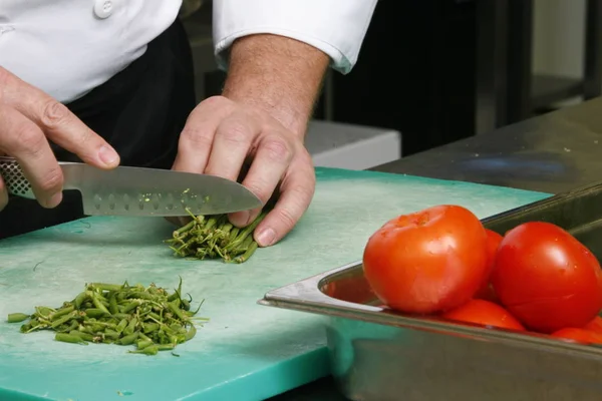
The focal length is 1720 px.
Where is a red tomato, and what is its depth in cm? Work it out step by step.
Location: (426, 260)
Endpoints: (367, 280), (486, 239)
Size in pixels = √((486 − 367)² + (280 − 239)²) = 126 px
Actual size ≈ 8.3 cm
Distance = focal length × actual size ÷ size in pixels = 1720 × 8.3 ÷ 126 = 113.3 cm
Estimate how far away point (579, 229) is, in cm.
143.9
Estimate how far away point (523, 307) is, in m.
1.136
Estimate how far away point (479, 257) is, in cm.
114.0
